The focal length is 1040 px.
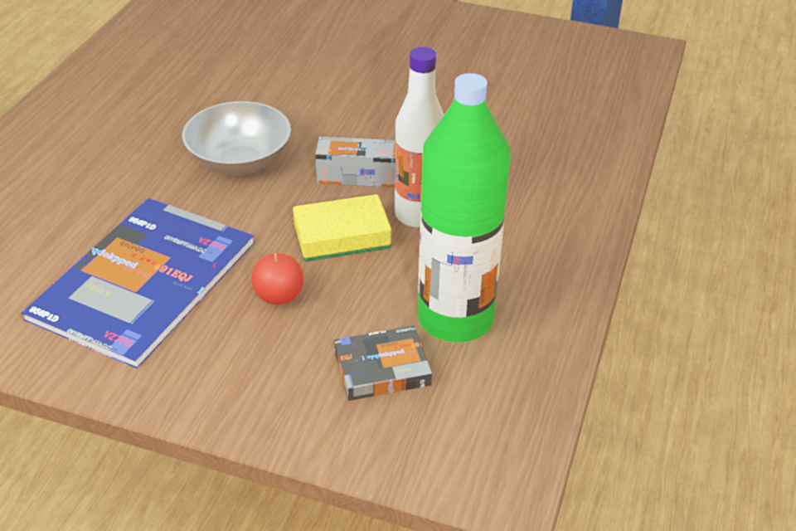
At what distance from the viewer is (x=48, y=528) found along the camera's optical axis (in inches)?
75.23

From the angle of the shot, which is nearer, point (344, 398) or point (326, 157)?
point (344, 398)

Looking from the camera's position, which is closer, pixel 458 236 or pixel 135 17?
pixel 458 236

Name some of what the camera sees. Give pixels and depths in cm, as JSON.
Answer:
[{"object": "bowl", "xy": [236, 137], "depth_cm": 143.7}, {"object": "bottle", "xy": [462, 216], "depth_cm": 104.3}]

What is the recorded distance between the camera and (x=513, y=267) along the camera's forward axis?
4.127 feet

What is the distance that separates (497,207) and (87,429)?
1.603ft

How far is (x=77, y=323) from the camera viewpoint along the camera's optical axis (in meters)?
1.164

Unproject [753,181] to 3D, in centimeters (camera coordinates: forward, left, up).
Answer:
(270.3, -92.1, 21.8)

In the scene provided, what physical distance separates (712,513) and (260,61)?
1.166m

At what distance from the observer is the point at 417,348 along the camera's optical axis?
3.700ft

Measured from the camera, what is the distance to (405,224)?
1316 millimetres

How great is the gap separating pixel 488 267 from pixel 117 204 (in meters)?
0.521

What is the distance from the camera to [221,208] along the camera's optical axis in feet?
4.383

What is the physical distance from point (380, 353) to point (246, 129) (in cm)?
46.6

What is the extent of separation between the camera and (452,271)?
1.094 metres

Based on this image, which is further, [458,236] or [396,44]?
[396,44]

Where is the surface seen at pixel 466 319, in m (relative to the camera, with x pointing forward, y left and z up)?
(1.141, -0.075, -0.059)

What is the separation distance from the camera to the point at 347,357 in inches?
44.01
